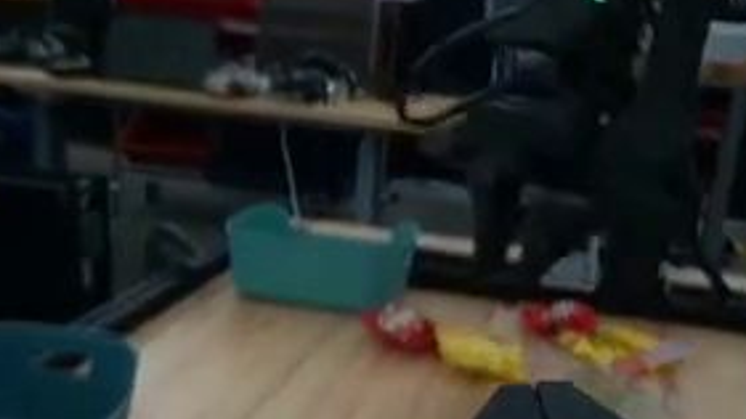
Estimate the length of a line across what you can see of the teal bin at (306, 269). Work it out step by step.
Real size ~ 14.8 cm
Edge pixels: (229, 246), (407, 271)
Size in the image = sqrt((407 - 229)**2 + (271 - 246)**2) = 180 px
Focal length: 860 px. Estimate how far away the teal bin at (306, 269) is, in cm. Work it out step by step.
Depth = focal length * real size / size in the image = 860 * 14.8 / 180 = 70.7 cm
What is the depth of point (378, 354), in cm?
62.8
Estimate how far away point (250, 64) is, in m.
2.738
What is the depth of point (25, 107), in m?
3.107
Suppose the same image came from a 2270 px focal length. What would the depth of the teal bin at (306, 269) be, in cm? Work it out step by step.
Depth = focal length * real size / size in the image = 2270 * 14.8 / 180 = 186.6 cm
